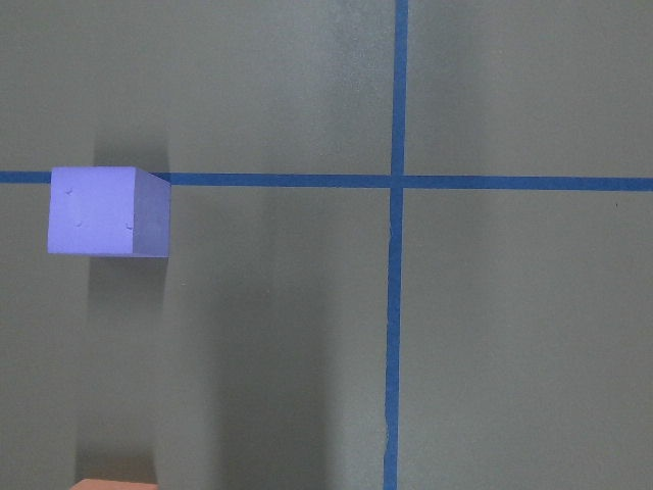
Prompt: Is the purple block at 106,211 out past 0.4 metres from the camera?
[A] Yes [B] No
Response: B

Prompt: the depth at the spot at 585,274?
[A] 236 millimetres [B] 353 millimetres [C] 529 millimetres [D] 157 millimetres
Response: B

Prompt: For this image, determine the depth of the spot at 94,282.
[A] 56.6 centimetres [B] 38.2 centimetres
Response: B

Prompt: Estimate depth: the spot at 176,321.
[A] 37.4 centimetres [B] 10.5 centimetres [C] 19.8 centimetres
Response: A

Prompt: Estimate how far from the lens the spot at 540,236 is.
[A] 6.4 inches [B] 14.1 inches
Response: B

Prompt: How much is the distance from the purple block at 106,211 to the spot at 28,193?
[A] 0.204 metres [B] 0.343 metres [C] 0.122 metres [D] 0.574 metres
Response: C

